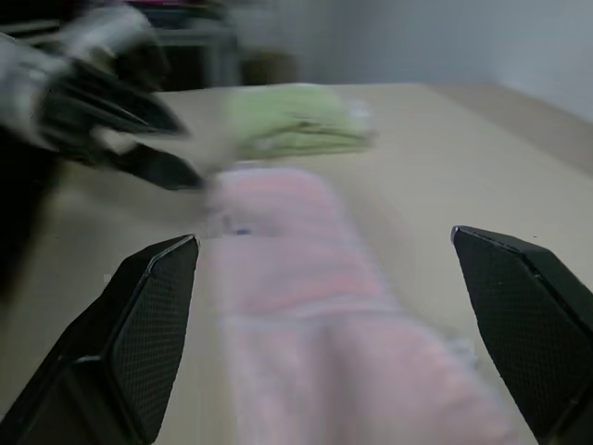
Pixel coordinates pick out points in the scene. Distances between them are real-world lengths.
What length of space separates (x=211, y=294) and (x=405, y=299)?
0.14 metres

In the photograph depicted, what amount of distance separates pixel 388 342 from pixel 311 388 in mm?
57

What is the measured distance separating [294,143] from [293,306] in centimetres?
23.4

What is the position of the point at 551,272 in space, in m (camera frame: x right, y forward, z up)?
(0.049, 0.068, -0.010)

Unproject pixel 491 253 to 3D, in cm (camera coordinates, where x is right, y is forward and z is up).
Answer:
(4.5, 8.3, -0.7)

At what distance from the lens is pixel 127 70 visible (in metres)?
0.26

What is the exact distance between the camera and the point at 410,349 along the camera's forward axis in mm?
221

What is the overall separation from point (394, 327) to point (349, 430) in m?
0.07

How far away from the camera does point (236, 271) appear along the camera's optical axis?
27.4cm

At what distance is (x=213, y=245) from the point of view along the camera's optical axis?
29.6 cm

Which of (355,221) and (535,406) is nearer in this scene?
(535,406)

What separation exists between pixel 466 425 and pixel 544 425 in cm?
14.9

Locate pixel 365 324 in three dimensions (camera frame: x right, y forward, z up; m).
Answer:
(0.047, 0.237, -0.066)

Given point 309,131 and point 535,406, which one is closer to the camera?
point 535,406

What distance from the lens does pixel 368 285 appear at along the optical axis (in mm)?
267

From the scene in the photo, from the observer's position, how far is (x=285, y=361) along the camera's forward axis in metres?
0.22

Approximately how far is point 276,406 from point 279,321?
0.06m

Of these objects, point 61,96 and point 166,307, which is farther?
point 61,96

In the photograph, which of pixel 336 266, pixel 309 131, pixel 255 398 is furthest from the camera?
pixel 309 131

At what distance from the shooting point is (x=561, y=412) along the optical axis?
6.1 centimetres

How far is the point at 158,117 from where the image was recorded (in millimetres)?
230

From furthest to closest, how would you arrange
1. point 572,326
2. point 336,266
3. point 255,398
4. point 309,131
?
point 309,131 → point 336,266 → point 255,398 → point 572,326

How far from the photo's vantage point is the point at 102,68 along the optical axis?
0.775 ft
